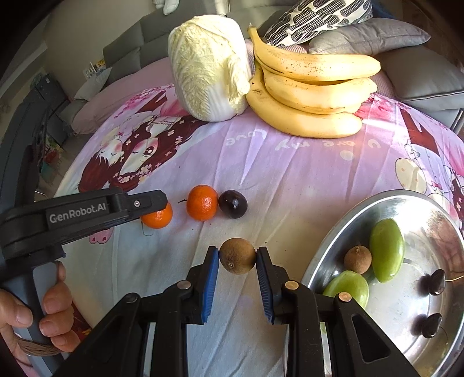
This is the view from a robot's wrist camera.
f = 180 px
If the brown fruit @ (237, 254) gets picked up only if it is not farther from the camera than the dark plum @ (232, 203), does the brown fruit @ (237, 254) get picked up?
[a] yes [b] no
Answer: a
Suppose the image is mirrored top-to-bottom; is the cabbage then positioned lower in it than the brown fruit @ (237, 254)?
[a] yes [b] no
Answer: a
